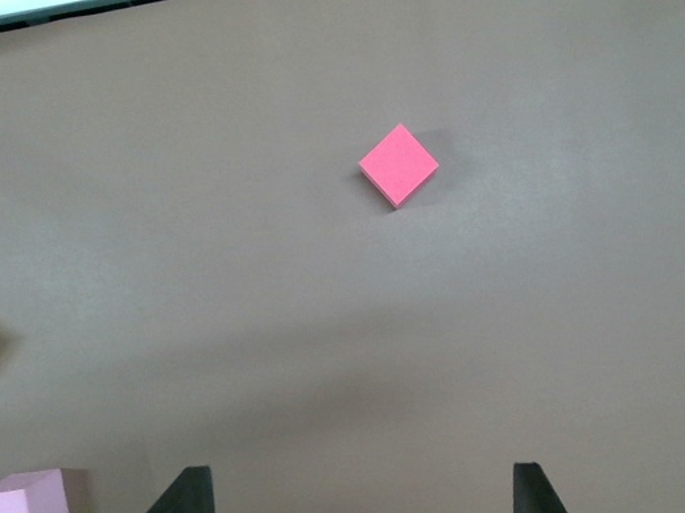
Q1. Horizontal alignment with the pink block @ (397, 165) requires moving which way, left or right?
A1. right

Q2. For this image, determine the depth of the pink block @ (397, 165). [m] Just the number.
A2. 0.525

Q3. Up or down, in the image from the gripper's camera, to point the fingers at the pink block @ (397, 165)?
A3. up

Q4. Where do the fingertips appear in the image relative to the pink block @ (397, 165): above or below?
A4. below

